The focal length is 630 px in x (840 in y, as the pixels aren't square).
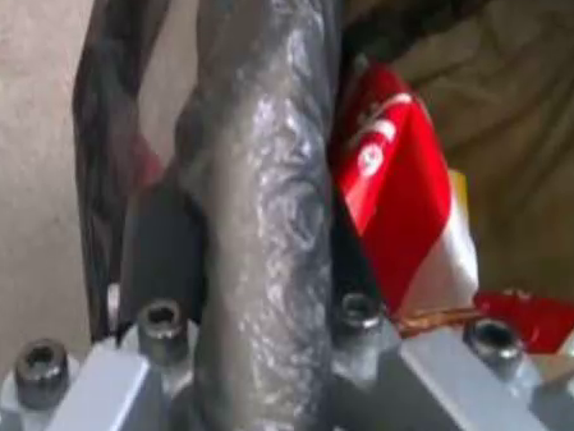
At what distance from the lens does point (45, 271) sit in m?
0.397

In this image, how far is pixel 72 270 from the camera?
0.404m

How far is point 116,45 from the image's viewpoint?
189 millimetres

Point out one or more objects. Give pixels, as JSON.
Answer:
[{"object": "red-and-white paper cup", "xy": [396, 175]}]

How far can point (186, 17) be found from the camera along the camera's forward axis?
0.158 m

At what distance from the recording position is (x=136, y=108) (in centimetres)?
17.9

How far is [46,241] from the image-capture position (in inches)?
15.83
